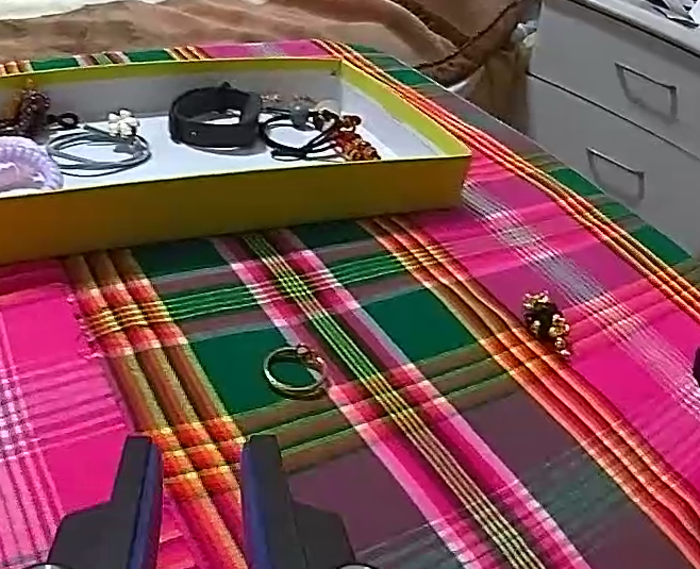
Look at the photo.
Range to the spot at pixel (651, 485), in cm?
22.4 centimeters.
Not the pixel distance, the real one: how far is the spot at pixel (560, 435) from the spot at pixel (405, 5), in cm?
84.6 centimeters.
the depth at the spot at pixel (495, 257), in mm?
331 millimeters.
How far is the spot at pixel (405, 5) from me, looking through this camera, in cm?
93.6 centimeters.
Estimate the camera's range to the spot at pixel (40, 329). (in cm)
22.1 centimeters.
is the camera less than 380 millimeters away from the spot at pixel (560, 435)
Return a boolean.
True
